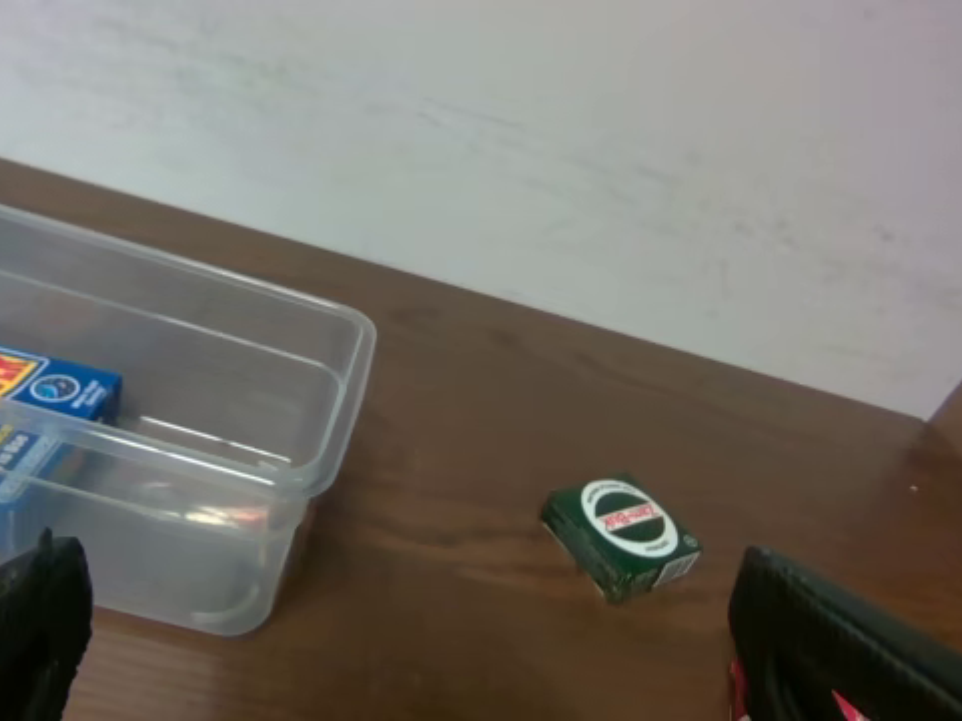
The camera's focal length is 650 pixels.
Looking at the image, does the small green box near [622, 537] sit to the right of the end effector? Yes.
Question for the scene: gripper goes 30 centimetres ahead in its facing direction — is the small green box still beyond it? No.
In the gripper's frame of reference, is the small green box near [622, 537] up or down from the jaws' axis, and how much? Down 15.6 centimetres.
